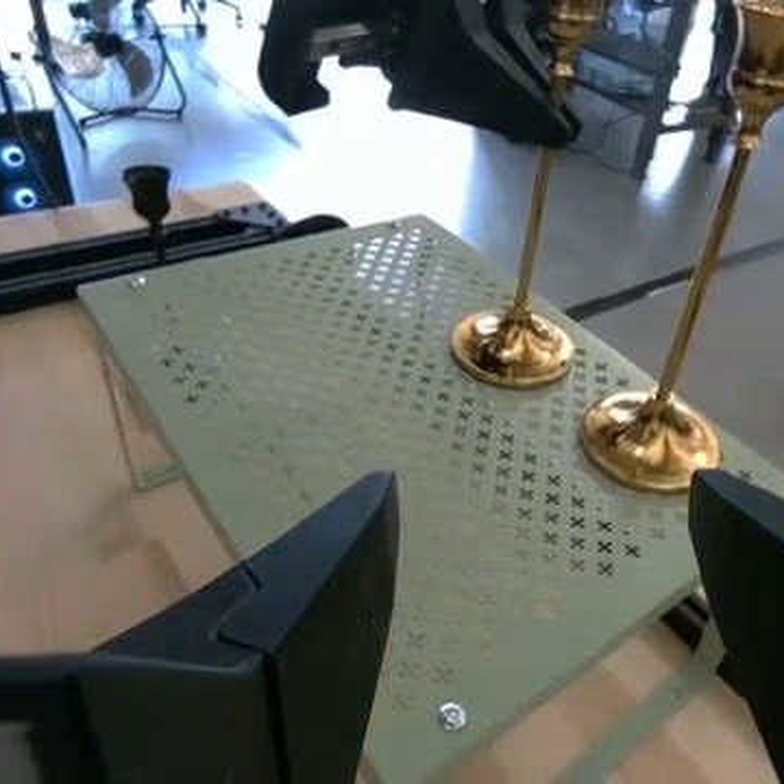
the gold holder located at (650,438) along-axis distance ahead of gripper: 20.2 cm
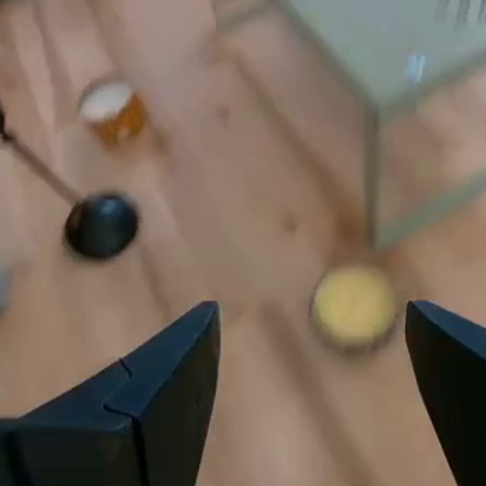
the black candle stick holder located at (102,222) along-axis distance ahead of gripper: 27.5 cm
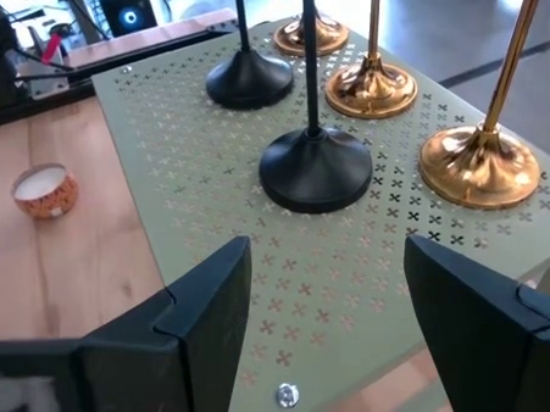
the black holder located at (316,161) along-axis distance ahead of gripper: 11.6 cm
